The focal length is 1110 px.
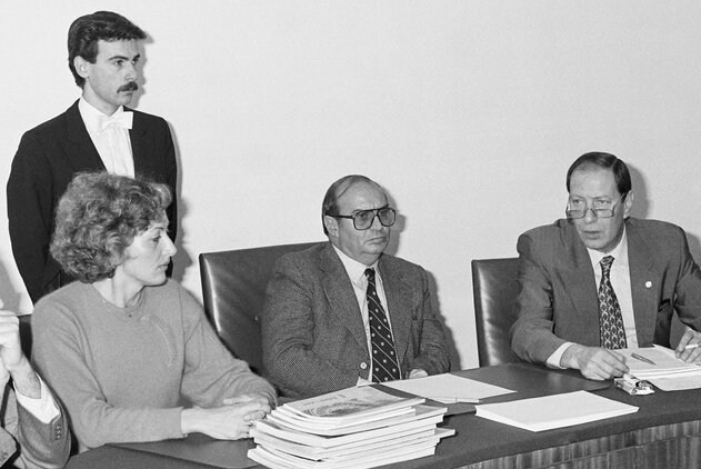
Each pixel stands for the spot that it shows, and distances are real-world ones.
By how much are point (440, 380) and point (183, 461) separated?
861 millimetres

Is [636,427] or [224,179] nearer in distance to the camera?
[636,427]

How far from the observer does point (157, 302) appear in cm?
277

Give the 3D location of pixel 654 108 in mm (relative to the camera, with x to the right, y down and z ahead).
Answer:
(1438, -596, 5264)

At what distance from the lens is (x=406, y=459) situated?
214 cm

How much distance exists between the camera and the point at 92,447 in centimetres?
239

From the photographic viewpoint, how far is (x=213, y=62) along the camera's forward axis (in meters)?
4.38

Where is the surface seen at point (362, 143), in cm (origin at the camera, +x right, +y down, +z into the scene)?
(5, -39, 472)

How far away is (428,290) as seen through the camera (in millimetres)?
3657

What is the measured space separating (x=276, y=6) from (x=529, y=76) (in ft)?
4.14

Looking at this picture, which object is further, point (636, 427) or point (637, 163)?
point (637, 163)

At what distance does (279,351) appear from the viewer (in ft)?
10.8

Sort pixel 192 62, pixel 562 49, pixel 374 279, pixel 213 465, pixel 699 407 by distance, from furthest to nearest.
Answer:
pixel 562 49 → pixel 192 62 → pixel 374 279 → pixel 699 407 → pixel 213 465

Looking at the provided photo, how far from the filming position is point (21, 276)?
12.0ft

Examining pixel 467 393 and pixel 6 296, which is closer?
pixel 467 393

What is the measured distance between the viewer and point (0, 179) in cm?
399

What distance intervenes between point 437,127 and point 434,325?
1472 millimetres

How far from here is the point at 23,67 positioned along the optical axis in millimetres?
4009

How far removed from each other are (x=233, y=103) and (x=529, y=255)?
157cm

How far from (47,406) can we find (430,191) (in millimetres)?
2889

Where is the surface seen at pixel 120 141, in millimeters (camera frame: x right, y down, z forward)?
(-792, -319, 3796)

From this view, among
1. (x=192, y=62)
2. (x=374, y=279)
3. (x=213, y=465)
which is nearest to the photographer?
(x=213, y=465)

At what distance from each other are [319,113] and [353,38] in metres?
0.35
